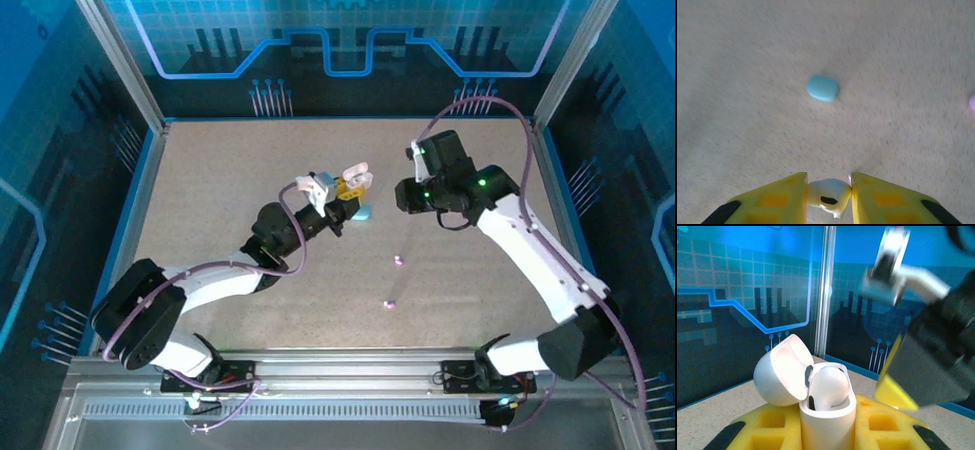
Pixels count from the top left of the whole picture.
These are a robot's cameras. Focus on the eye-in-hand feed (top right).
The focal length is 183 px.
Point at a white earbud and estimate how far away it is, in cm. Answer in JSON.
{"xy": [826, 195], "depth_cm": 8.5}
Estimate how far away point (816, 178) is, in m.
0.326
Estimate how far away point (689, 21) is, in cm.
46.2
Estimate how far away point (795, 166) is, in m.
0.338
